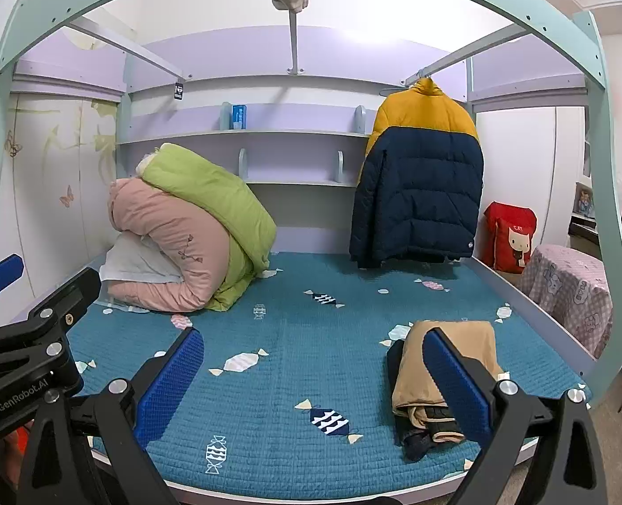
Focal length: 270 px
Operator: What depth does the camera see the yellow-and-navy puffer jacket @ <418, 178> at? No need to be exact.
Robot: 101 centimetres
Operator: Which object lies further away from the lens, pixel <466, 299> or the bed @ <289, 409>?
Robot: Pixel <466, 299>
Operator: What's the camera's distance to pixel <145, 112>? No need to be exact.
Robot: 115 centimetres
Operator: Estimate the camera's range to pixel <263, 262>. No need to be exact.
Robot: 103 centimetres
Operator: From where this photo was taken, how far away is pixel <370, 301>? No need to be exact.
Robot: 101 centimetres
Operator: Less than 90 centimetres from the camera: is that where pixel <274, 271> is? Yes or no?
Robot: No
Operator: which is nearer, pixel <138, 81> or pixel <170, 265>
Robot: Pixel <170, 265>
